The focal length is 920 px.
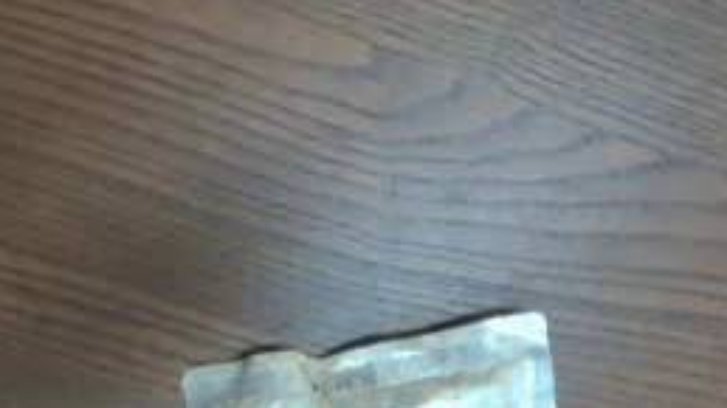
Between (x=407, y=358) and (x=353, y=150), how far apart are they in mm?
89

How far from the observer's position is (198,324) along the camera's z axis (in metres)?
0.366

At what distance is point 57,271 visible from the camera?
358mm

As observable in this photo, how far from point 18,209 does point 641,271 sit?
25.8cm

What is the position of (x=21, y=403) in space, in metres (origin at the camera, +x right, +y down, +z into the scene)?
(-0.139, 0.081, 0.355)

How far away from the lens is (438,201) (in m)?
0.382

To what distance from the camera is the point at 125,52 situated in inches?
14.29

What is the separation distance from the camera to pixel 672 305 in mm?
398

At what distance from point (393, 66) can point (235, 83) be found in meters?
0.064

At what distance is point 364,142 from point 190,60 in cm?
7.6

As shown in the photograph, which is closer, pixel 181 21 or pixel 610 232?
pixel 181 21

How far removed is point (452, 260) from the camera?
0.383 metres

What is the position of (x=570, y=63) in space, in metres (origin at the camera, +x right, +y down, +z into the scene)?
(0.083, -0.056, 0.391)

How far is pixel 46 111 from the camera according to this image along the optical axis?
35.8 cm

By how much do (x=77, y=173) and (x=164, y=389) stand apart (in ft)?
0.308

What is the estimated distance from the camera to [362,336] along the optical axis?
1.237 ft

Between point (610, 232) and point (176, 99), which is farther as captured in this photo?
point (610, 232)

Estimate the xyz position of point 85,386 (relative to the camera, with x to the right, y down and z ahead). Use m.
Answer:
(-0.113, 0.074, 0.359)

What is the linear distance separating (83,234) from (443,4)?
17.1 cm

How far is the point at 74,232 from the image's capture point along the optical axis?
359 millimetres
